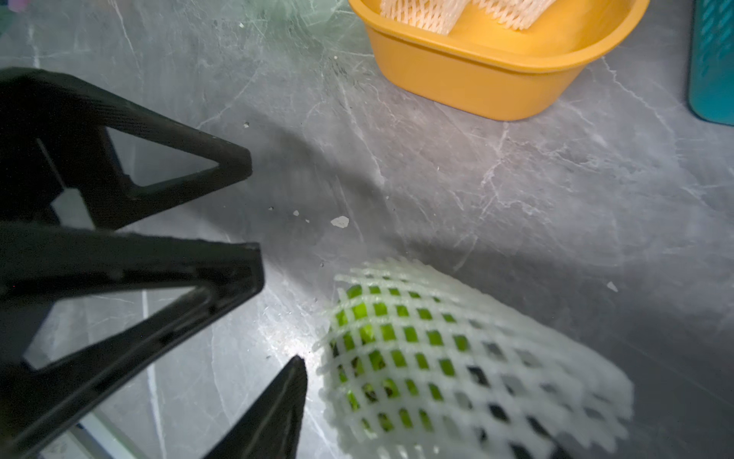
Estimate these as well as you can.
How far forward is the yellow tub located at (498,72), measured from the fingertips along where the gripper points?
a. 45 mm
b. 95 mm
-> b.
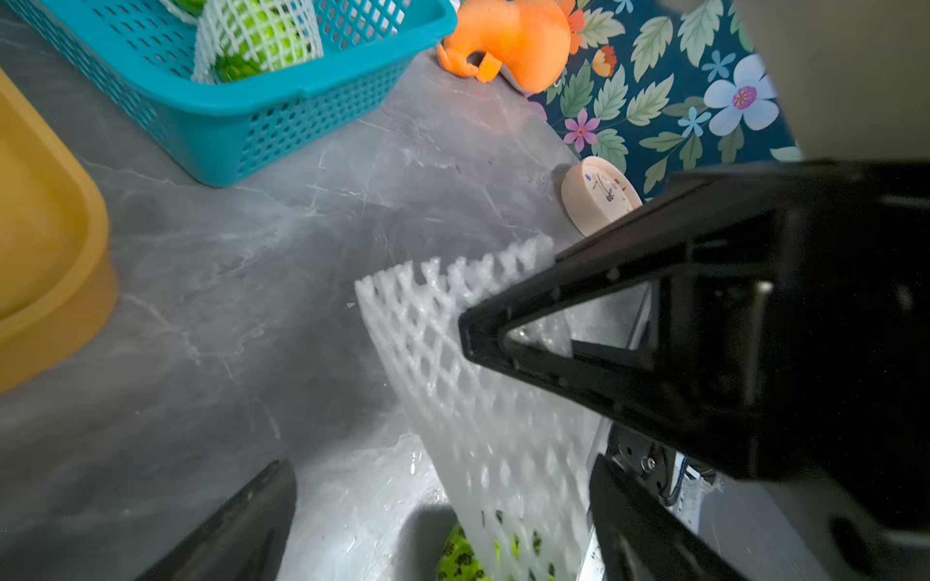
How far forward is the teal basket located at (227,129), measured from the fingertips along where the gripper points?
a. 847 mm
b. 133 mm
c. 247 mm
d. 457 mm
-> b.
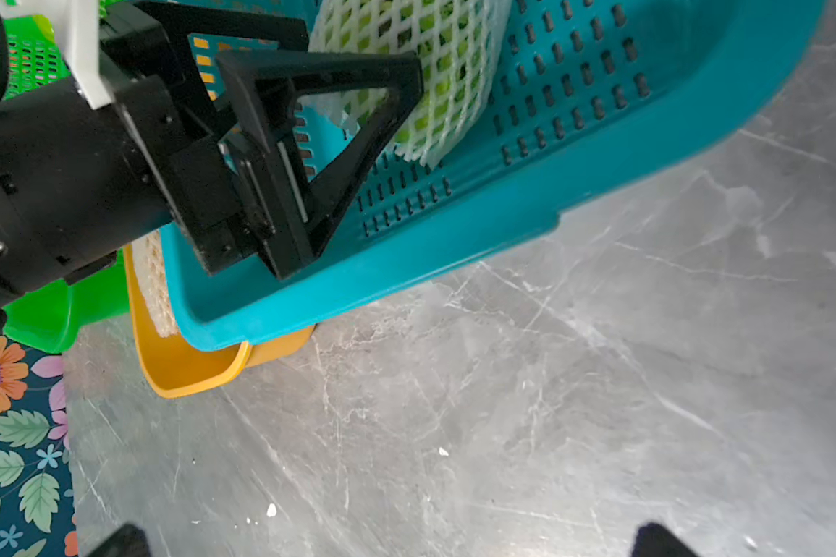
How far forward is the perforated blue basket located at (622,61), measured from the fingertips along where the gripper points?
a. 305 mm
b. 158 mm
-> b.
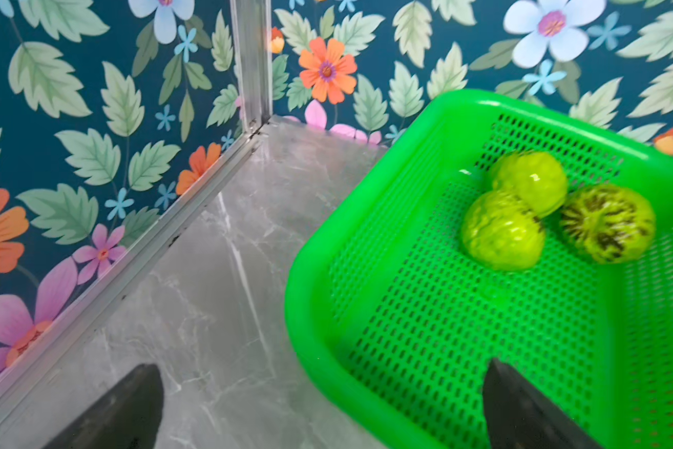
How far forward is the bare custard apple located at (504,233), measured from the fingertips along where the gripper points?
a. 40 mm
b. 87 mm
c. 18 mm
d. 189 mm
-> d.
